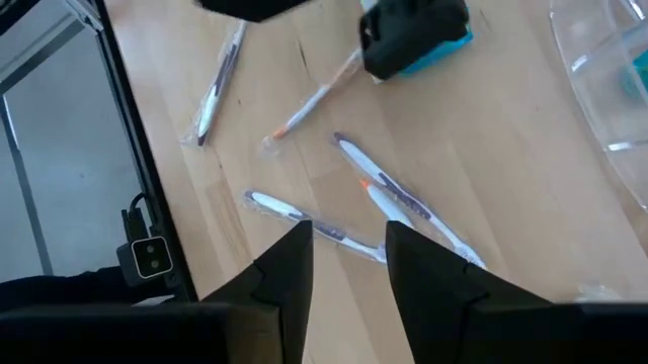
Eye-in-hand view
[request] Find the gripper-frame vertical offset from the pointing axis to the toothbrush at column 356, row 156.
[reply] 0.03 meters down
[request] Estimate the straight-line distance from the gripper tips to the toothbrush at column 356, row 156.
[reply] About 0.21 meters
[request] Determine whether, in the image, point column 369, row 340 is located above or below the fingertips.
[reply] Below
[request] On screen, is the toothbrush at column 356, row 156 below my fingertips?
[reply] No
